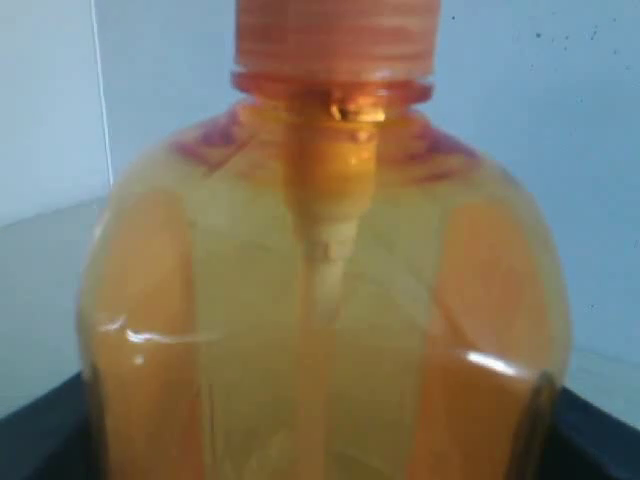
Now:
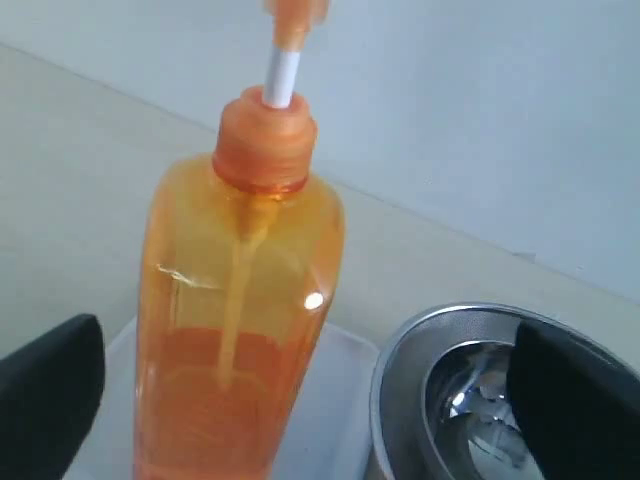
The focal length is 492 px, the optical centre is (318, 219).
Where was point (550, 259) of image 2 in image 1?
out of view
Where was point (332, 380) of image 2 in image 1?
out of view
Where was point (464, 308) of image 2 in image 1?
out of view
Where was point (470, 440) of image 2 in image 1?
out of view
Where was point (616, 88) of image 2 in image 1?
out of view
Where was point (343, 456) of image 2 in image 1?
out of view
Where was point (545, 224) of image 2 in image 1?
out of view
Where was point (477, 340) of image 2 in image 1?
out of view
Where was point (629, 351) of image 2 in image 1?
out of view
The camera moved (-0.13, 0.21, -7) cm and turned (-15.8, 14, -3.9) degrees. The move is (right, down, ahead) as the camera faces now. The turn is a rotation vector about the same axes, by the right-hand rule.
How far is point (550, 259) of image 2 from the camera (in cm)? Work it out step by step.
Same point in image 1: out of view, so can't triangulate
Estimated depth ~ 58.6 cm
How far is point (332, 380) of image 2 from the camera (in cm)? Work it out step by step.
Same point in image 1: out of view, so can't triangulate
Estimated depth ~ 38.3 cm
